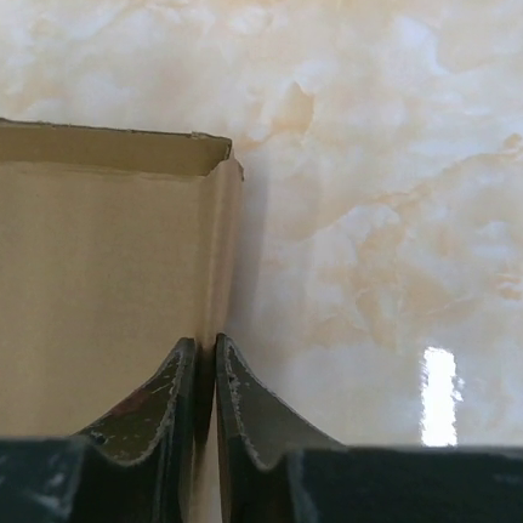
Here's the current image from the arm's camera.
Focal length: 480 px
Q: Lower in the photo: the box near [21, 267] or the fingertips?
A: The fingertips
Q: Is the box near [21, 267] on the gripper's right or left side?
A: Left
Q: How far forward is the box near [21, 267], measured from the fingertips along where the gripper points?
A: 3.9 cm
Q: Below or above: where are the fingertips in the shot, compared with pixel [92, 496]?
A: Above
